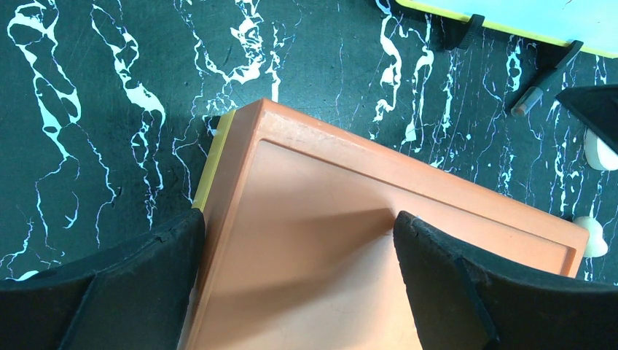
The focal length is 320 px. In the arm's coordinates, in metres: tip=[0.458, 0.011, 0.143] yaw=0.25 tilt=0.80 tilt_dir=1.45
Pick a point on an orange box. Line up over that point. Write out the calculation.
Orange box: at (307, 189)
Spot straight below the gripper: (298, 215)
Offset right in the image ~ -0.001 m
Offset up in the image ~ 0.016 m
Image right, in the arm's axes = (cos(yaw), sin(yaw)) = (cos(0.25), sin(0.25)) = (0.969, 0.247)
Image up, in the arm's axes = (-sin(yaw), cos(yaw)) = (-0.247, 0.969)
Move = offset right * image right + offset up * image up = -0.001 * (0.969, 0.247) + 0.016 * (-0.247, 0.969) = (-0.005, 0.015) m
New position = tip + move = (0.458, 0.011) + (-0.005, 0.015) = (0.453, 0.026) m
Distance to move = sqrt((-0.005)**2 + 0.015**2) = 0.016 m
Lined up already (within 0.02 m)? 0.016 < 0.02, so yes
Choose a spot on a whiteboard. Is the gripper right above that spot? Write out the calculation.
Whiteboard: at (557, 22)
Spot straight below the gripper: (298, 215)
Offset right in the image ~ 0.309 m
Offset up in the image ~ 0.150 m
Image right, in the arm's axes = (cos(yaw), sin(yaw)) = (cos(0.25), sin(0.25)) = (0.969, 0.247)
Image up, in the arm's axes = (-sin(yaw), cos(yaw)) = (-0.247, 0.969)
Move = offset right * image right + offset up * image up = 0.309 * (0.969, 0.247) + 0.150 * (-0.247, 0.969) = (0.262, 0.222) m
New position = tip + move = (0.458, 0.011) + (0.262, 0.222) = (0.720, 0.233) m
Distance to move = sqrt(0.262**2 + 0.222**2) = 0.343 m
Lined up (within 0.02 m)? 0.343 >= 0.02, so no
